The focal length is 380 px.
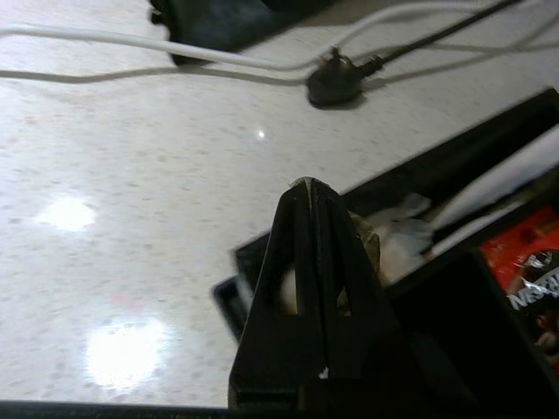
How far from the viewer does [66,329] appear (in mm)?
193

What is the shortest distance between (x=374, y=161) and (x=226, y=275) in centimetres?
12.7

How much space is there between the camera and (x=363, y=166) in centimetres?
25.5

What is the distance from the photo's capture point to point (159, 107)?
0.26m

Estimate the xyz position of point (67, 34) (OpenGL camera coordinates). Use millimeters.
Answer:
(-163, 135, -287)

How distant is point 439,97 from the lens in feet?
0.94

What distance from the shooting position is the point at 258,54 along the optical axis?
297 mm

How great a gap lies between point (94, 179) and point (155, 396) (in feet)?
0.44

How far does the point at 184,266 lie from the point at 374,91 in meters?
0.19

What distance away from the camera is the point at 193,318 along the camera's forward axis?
7.84 inches

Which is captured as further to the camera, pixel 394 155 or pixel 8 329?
pixel 394 155

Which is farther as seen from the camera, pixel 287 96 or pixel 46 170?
pixel 287 96

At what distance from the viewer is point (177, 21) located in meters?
0.27

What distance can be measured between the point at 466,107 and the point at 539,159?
162 millimetres

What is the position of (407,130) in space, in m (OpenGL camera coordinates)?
(0.093, 0.058, -0.272)

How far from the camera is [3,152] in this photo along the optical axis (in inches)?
9.49

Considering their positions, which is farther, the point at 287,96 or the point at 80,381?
the point at 287,96

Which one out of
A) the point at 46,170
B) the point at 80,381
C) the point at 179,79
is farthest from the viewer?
the point at 179,79

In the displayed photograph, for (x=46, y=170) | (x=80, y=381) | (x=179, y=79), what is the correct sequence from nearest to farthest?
(x=80, y=381) < (x=46, y=170) < (x=179, y=79)

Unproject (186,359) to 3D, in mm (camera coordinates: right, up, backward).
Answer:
(-47, -76, -190)

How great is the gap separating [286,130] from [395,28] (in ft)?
0.48

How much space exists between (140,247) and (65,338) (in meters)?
0.06

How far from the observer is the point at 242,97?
0.27 meters
